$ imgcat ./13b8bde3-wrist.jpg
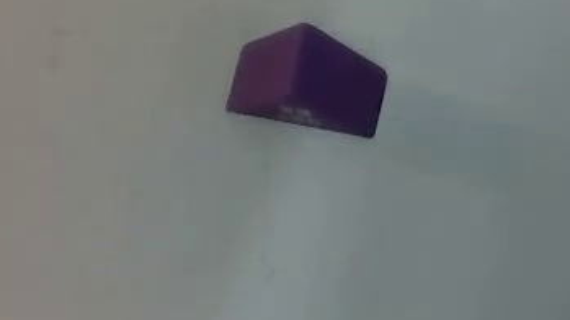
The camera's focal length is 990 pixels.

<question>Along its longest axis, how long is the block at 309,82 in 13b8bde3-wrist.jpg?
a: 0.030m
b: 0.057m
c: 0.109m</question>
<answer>b</answer>
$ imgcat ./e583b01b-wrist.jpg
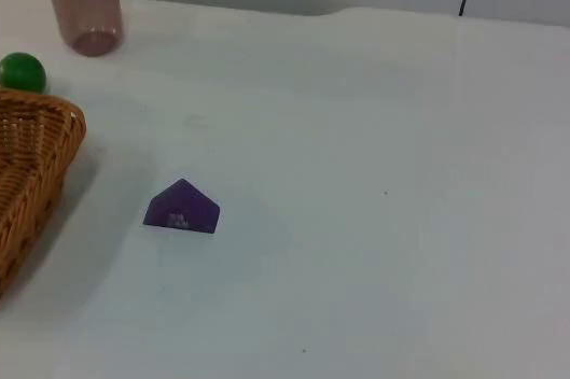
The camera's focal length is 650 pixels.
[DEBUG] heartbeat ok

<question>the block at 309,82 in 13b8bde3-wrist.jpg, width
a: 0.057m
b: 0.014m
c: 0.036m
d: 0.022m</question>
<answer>c</answer>
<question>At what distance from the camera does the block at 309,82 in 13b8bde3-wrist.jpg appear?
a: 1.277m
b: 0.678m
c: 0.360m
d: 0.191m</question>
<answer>c</answer>
